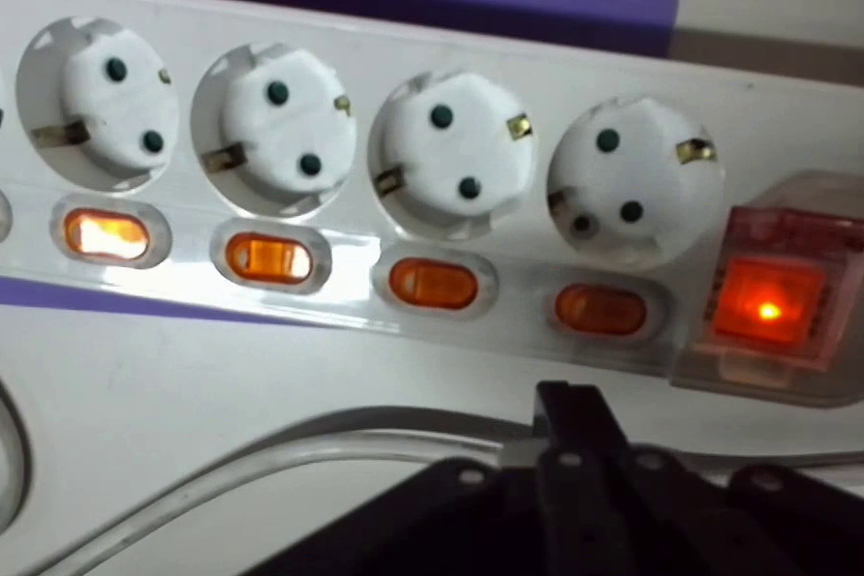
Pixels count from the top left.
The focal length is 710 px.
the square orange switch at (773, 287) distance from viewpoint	6.7 in.
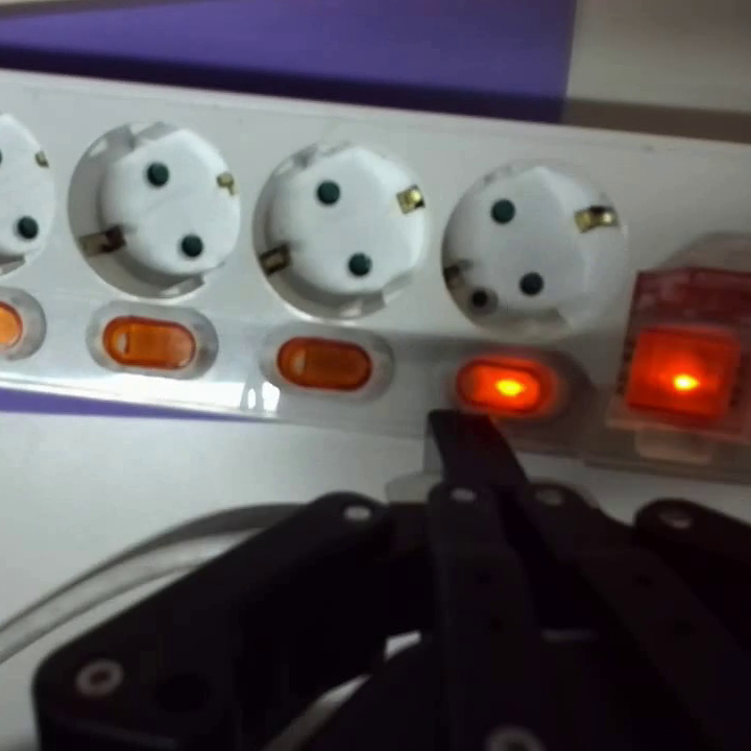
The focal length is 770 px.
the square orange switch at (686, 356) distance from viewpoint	6.7 in.
